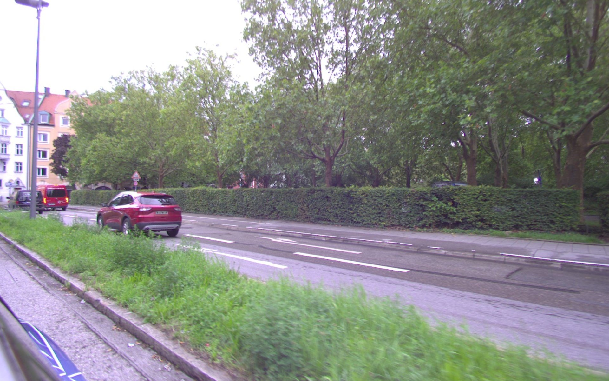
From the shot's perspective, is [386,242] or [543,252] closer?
[543,252]

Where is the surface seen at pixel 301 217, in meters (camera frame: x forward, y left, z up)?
(17.04, -0.09, -1.49)

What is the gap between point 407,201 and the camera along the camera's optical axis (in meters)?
13.5

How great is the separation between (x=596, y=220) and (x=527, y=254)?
9093 millimetres

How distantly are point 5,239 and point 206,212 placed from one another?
13.3m

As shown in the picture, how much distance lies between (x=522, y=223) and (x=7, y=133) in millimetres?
86642

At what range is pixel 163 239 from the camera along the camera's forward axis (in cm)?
1137

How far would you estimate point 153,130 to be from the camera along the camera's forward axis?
1518 inches

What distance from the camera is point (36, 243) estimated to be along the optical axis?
852 cm

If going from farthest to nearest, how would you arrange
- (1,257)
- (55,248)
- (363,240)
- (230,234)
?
(230,234)
(363,240)
(1,257)
(55,248)

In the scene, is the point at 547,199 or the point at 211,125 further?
the point at 211,125

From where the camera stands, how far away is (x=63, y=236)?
827 cm

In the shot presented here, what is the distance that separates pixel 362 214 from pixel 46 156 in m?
82.4

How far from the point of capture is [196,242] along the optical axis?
1062 cm

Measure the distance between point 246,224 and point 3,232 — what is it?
31.1 feet

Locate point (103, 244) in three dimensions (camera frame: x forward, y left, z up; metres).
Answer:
(7.38, 4.58, -1.25)

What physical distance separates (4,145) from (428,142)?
7962cm

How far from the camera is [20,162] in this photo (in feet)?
213

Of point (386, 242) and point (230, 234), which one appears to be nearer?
point (386, 242)

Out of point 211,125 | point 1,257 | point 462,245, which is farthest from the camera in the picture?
point 211,125

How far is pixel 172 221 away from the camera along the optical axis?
10.5 m

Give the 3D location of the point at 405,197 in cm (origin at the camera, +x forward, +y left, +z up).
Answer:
(1347, -451, -36)

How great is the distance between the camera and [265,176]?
55.7 meters
